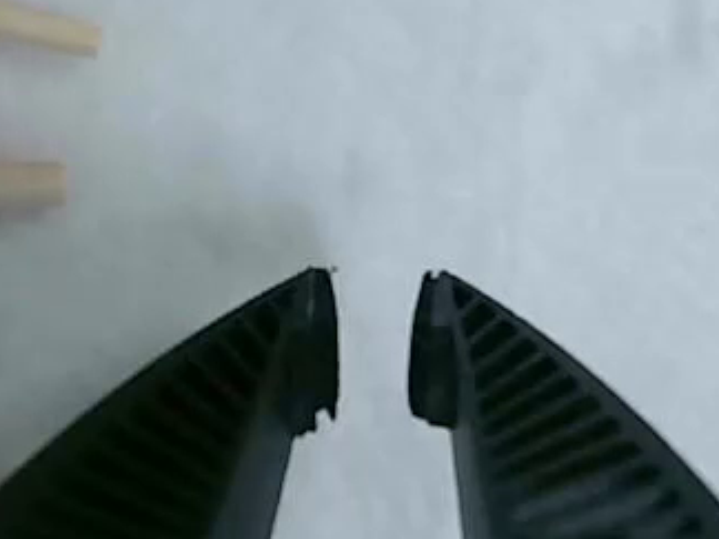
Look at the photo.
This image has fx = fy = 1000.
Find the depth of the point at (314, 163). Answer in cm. It's 16cm away.
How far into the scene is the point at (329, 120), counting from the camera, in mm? Close to 165mm.
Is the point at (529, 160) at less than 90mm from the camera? No.
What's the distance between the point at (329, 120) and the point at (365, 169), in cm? Best guess: 1cm.
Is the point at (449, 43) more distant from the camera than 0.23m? No.
